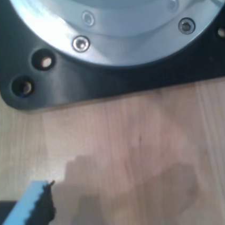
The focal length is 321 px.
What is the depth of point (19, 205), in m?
0.110
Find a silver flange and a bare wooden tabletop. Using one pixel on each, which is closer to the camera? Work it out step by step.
Silver flange: pixel (132, 51), depth ≈ 15.2 cm
Bare wooden tabletop: pixel (158, 140), depth ≈ 17.2 cm
Depths: 15.2 < 17.2
Answer: silver flange
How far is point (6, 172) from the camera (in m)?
0.170
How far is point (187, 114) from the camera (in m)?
0.174
